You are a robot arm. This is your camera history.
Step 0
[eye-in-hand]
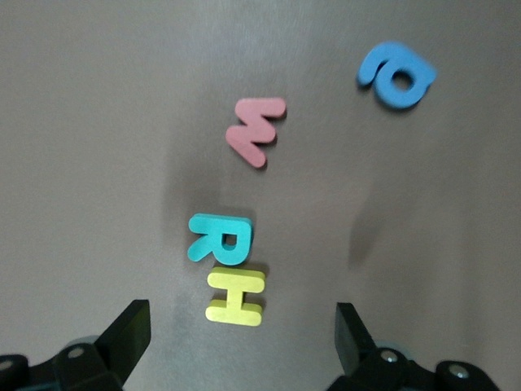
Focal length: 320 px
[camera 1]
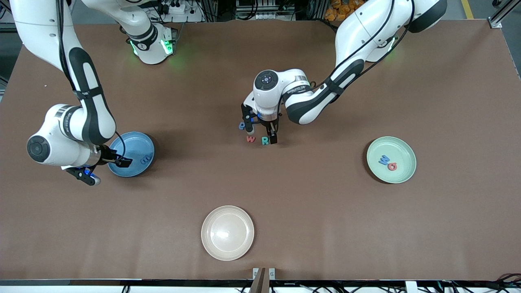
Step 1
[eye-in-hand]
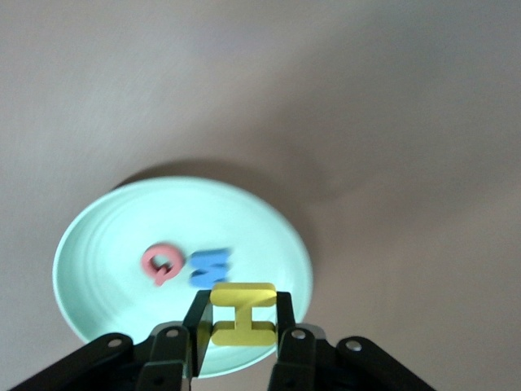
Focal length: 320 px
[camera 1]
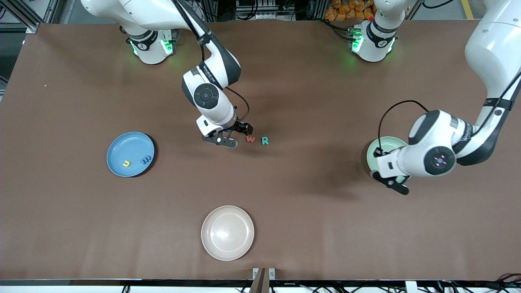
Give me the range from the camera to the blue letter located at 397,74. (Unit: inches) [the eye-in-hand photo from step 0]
6.0 in
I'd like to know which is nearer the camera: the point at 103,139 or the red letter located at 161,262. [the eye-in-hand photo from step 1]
the point at 103,139
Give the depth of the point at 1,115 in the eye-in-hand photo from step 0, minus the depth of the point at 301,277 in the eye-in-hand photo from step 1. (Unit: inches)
-3.2 in
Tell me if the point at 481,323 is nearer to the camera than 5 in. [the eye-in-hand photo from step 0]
no
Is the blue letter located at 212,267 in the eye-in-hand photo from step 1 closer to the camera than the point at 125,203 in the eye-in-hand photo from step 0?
no
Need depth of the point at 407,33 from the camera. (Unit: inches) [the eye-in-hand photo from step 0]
6.0 in
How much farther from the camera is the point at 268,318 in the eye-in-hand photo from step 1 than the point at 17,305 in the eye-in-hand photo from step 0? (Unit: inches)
1.9 in
